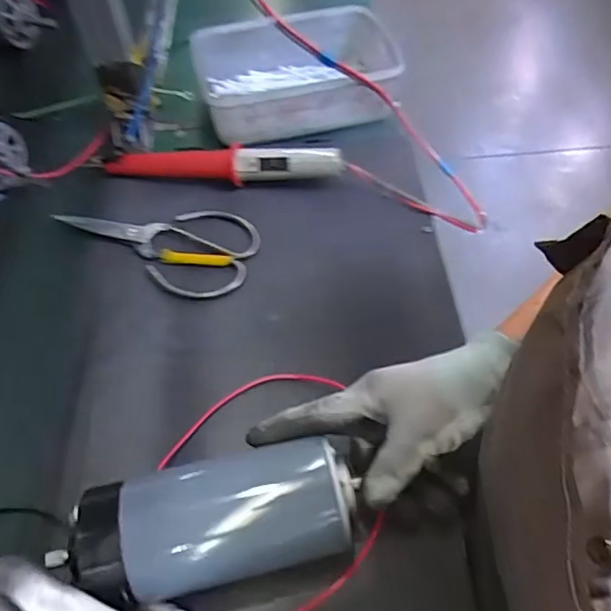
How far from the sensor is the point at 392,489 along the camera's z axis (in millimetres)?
339

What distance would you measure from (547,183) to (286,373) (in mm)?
1631

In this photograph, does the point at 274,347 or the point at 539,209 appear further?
the point at 539,209

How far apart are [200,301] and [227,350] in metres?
0.066

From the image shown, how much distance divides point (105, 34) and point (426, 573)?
0.597 m

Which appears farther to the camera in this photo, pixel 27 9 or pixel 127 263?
pixel 27 9

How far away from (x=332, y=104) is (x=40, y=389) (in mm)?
427

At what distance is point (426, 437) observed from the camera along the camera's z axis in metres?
0.324

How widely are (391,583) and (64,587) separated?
0.199 m

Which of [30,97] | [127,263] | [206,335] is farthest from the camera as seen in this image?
[30,97]

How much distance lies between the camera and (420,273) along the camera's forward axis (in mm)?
483

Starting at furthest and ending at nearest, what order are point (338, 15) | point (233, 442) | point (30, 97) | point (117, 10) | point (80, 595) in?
point (30, 97) → point (338, 15) → point (117, 10) → point (233, 442) → point (80, 595)

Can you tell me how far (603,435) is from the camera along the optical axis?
0.221m

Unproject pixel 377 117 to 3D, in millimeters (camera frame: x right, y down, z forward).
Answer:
(86, -225, 653)

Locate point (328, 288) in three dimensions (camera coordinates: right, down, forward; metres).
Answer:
(0.021, -0.016, 0.494)

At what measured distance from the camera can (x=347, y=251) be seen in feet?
1.724

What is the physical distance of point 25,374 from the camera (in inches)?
17.89

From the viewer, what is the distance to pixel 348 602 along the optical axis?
0.353 m

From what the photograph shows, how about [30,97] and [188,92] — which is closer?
[188,92]

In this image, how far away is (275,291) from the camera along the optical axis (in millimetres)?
498

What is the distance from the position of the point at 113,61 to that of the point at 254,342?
14.75 inches

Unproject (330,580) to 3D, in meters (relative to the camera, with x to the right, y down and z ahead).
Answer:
(0.017, 0.181, 0.359)

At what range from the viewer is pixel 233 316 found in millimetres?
489
